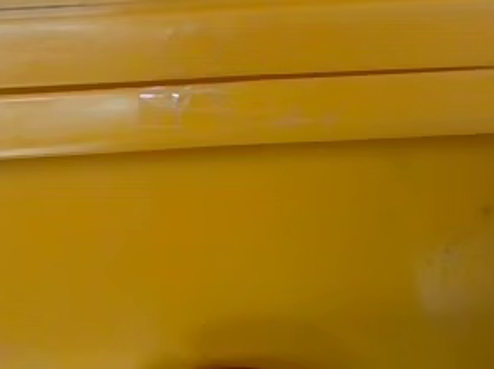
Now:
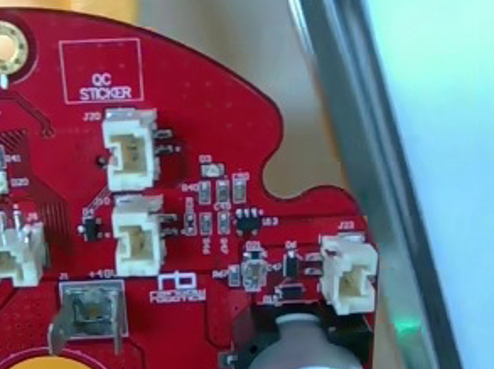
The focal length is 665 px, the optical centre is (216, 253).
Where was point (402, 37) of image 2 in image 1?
out of view
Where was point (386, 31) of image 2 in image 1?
out of view
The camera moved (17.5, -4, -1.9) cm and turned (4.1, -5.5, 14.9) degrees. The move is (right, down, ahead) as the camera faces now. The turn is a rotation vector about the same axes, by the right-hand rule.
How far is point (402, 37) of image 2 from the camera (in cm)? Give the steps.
Same point in image 1: out of view, so can't triangulate
Estimated depth ~ 21.9 cm
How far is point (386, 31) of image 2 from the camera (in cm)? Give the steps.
Same point in image 1: out of view, so can't triangulate
Estimated depth ~ 21.8 cm
